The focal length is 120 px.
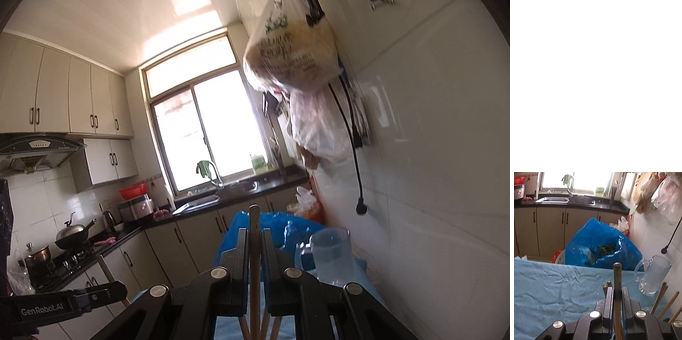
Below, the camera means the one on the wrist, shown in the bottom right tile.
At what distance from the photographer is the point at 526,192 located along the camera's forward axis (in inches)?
58.18

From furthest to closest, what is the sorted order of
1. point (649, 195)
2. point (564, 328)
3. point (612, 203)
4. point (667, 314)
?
point (612, 203) → point (649, 195) → point (667, 314) → point (564, 328)

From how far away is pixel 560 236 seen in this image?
56.00 inches

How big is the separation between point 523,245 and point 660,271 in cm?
168.8

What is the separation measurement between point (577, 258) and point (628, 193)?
3.515 ft

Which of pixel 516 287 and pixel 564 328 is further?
pixel 516 287

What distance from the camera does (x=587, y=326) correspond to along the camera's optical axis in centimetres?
6.6

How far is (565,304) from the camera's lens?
1.188 feet

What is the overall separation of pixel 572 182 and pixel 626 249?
4.539 ft

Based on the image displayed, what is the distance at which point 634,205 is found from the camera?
1.16 m

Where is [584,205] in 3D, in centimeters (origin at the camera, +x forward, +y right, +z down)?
(124.7, -15.9, -55.2)

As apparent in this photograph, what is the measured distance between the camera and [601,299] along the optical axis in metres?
0.40

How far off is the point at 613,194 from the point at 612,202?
4.95 inches

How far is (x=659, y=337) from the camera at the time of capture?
0.164 ft

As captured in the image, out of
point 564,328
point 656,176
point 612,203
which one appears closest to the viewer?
point 564,328

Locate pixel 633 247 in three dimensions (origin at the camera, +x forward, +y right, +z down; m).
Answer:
(0.729, 0.219, -0.056)

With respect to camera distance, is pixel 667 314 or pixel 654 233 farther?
pixel 654 233

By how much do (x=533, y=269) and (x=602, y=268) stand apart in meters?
0.31

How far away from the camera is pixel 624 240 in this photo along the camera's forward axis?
68.3cm

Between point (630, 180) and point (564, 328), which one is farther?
point (630, 180)

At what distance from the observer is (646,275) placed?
1.388 ft

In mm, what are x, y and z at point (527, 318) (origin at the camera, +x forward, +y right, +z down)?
(284, -225, 185)

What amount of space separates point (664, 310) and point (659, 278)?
0.22 metres
